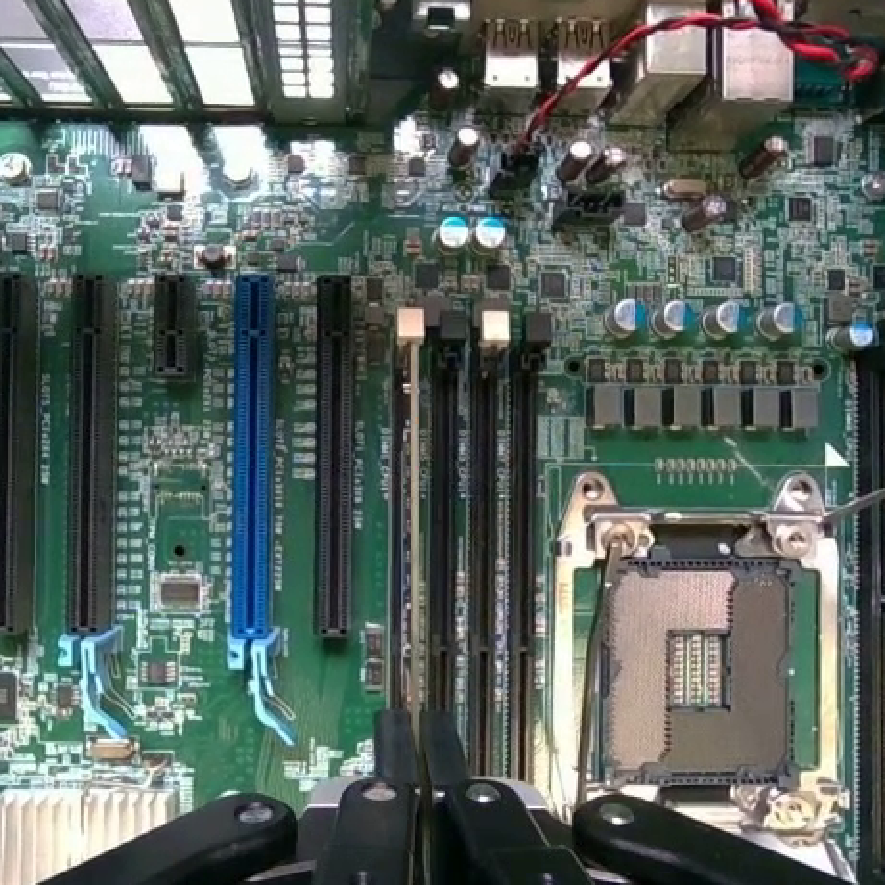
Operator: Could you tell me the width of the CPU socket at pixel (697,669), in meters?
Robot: 0.048m
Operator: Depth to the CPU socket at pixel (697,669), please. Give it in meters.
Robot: 0.197m
